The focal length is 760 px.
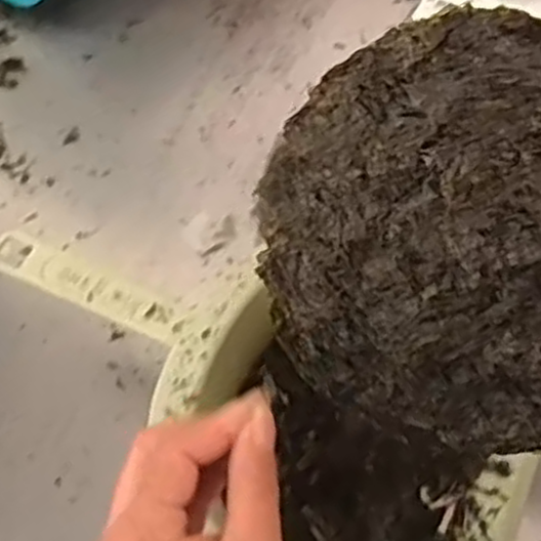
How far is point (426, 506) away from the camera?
0.471m

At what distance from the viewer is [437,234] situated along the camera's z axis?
13.21 inches

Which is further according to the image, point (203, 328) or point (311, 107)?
point (203, 328)

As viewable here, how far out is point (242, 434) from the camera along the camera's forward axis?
314 millimetres

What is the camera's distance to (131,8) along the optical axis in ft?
2.328

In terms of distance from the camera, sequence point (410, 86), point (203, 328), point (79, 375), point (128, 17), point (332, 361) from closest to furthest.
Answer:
point (410, 86), point (332, 361), point (203, 328), point (79, 375), point (128, 17)

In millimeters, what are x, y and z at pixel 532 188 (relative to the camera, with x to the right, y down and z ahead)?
(115, -36, 324)

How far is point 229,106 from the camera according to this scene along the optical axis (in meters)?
0.644

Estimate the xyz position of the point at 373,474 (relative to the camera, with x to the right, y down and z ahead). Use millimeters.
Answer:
(64, 124, 472)

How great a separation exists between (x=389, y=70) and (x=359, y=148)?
0.036 meters

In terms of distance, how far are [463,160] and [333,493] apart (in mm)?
238

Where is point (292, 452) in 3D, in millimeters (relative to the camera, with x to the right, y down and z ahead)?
(15, 112, 486)

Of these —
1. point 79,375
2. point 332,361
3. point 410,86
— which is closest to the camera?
point 410,86

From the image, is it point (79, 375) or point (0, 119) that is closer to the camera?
point (79, 375)

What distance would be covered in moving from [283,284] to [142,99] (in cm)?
35.2

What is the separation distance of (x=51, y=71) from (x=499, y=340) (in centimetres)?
48.8

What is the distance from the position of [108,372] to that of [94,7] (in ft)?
1.163

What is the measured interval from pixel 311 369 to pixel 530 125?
15.0 cm

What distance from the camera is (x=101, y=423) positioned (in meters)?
0.538

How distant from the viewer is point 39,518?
514mm

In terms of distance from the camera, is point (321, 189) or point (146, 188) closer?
point (321, 189)

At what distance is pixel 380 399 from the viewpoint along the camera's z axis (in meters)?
0.361

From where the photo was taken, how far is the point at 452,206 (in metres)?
0.332
